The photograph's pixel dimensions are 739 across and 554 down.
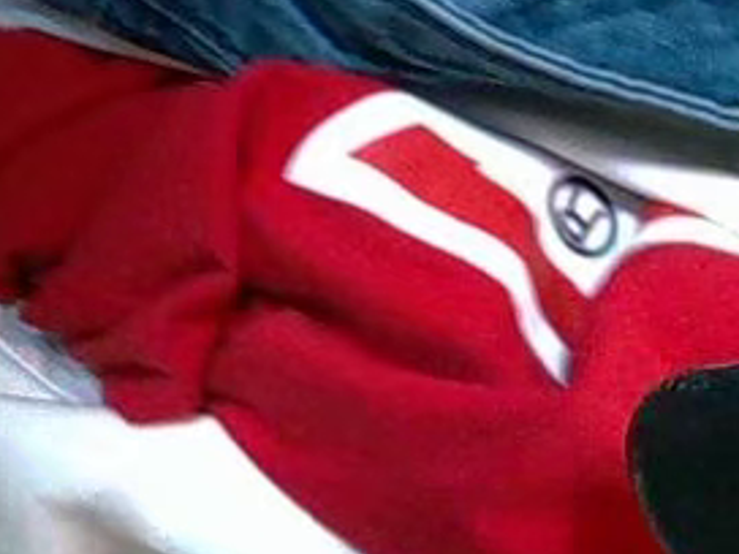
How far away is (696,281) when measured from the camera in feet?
0.52

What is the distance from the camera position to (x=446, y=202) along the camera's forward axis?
15.3 cm

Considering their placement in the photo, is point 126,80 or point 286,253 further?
point 126,80

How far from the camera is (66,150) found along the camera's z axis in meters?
0.17

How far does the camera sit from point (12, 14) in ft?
0.63

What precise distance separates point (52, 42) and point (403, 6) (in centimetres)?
6.3

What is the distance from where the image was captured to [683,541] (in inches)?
4.04

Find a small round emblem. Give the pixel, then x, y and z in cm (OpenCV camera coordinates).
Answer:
(585, 213), at (3.0, -0.9, 16.3)

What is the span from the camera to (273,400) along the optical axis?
15.8cm

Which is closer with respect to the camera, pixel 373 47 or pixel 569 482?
pixel 569 482

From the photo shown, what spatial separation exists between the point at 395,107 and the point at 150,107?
0.127 ft

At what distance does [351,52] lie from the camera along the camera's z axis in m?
0.17

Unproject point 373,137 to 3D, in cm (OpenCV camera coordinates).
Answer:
(0.0, -1.9, 15.6)

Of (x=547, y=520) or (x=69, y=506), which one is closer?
(x=547, y=520)

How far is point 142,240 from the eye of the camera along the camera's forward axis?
0.15 m

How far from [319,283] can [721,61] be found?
0.209ft

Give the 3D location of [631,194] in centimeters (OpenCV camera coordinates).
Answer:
(3.8, -1.2, 16.8)

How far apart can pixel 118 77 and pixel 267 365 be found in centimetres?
5.7
